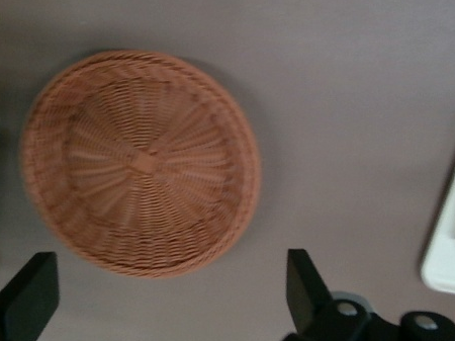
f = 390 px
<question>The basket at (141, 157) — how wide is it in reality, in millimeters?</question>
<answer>292mm wide.</answer>
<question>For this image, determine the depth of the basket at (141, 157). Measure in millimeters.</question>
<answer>Maybe 513mm.</answer>
